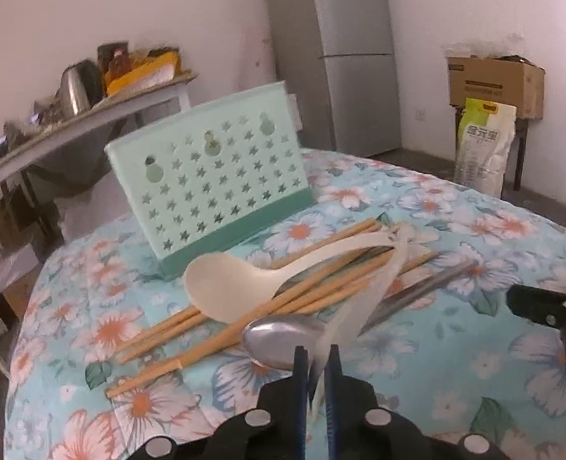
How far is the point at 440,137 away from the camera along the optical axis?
6.334 ft

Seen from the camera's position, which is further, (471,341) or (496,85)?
(496,85)

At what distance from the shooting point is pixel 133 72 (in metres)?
0.802

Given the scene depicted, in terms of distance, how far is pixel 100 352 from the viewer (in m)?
0.198

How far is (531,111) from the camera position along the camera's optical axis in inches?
42.73

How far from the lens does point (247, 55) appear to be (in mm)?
1993

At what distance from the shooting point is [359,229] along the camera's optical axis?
270mm

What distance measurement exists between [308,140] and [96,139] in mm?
1386

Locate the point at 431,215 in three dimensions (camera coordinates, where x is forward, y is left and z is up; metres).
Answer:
(0.293, -0.148, 0.018)

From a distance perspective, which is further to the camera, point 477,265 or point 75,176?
point 75,176

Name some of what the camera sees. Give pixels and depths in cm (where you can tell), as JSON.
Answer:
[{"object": "white ladle", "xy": [218, 285], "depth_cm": 19.8}, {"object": "white rice paddle", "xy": [379, 285]}, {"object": "metal spoon", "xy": [279, 341], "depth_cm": 15.8}]

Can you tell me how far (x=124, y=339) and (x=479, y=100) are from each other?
158.9 centimetres

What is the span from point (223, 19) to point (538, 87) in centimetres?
197.6

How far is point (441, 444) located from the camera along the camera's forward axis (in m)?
0.057

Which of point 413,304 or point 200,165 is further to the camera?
point 200,165

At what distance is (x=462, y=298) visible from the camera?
179 millimetres

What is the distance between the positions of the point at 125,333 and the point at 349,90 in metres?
1.937

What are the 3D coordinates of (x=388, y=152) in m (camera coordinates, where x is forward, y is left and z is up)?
(2.169, -0.747, 0.586)
